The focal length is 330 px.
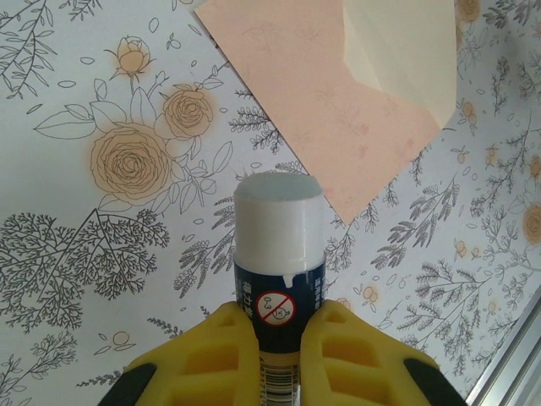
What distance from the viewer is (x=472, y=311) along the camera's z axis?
0.916ft

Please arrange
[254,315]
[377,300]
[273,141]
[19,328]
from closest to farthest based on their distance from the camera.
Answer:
[254,315], [19,328], [273,141], [377,300]

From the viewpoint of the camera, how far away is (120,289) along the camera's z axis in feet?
0.56

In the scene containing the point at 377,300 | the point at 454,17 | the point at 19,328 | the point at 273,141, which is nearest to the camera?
the point at 19,328

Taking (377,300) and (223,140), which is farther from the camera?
(377,300)

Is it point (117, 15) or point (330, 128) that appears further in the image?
point (330, 128)

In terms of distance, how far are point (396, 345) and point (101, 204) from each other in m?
0.15

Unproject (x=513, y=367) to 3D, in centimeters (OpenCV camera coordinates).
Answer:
(22.2, 15.2, 30.2)

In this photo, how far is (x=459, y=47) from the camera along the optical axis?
27.2cm

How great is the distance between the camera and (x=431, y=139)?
0.25 m

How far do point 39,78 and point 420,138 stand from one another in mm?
242

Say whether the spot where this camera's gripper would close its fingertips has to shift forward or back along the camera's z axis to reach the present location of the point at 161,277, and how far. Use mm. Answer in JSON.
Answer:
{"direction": "forward", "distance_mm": 84}

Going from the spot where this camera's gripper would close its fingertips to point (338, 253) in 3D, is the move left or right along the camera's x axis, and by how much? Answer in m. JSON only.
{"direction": "right", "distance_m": 0.042}

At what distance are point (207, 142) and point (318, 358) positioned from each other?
0.481 feet

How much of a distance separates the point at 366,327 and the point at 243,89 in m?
0.16

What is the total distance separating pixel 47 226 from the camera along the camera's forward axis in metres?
0.16

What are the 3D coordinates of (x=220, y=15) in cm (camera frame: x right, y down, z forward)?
(-3.1, -10.8, 18.8)

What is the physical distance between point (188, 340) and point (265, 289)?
21mm

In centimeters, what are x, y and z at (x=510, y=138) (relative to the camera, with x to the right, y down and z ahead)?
(21.8, -6.0, 29.9)

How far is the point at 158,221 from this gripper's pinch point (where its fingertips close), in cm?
10.8

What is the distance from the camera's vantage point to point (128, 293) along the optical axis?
17.1cm

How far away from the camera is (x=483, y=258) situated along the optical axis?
0.28 metres

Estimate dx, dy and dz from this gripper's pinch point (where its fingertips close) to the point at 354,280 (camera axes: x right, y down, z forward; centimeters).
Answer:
(5.5, 1.9, 13.5)

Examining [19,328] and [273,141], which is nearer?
[19,328]

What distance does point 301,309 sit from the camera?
0.08m

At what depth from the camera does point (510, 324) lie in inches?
11.79

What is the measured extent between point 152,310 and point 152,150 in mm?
86
